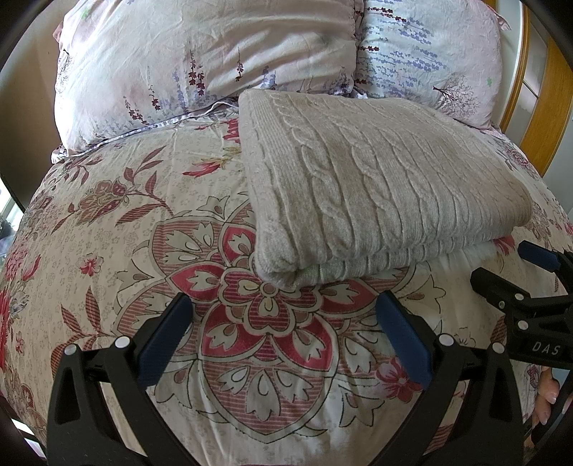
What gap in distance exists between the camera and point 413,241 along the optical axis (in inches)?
3.99

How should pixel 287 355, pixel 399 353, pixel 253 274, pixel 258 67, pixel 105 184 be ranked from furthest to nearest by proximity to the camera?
pixel 258 67
pixel 105 184
pixel 253 274
pixel 287 355
pixel 399 353

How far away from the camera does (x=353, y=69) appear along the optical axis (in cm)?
26.5

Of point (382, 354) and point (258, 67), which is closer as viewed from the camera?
point (382, 354)

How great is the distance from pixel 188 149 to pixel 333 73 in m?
0.223

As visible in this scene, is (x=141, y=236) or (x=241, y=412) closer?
(x=241, y=412)

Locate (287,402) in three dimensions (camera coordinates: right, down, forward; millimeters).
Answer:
(1, 79, 81)

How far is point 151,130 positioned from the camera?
0.852 feet

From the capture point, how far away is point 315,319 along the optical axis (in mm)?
107

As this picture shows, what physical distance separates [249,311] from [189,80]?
0.277 m

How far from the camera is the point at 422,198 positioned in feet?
0.323

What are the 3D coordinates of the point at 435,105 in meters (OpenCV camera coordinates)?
(0.299, -0.255, 0.306)

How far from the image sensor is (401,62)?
0.247 metres

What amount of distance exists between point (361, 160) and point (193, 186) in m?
0.136

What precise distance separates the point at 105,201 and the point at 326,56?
32.7 cm

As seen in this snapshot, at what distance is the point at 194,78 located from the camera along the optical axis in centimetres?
21.0

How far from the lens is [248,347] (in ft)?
0.321

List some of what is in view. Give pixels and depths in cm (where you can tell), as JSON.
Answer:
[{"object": "bed", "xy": [107, 233], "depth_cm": 14.3}, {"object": "cable-knit sweater", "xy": [376, 186]}]
